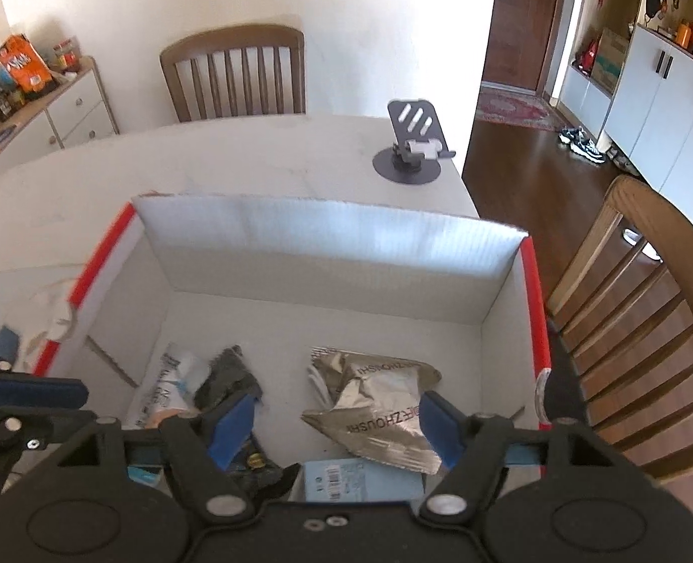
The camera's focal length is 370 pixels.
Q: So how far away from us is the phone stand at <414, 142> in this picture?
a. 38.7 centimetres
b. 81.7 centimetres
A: a
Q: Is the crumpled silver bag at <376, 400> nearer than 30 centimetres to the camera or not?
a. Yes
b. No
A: a
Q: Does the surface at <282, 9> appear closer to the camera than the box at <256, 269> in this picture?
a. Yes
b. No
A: b
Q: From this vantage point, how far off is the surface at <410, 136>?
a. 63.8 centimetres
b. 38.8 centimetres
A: b
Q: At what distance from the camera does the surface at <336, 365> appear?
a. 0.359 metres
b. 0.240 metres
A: b
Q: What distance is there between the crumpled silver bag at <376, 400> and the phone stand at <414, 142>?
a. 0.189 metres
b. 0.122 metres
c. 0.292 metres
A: c
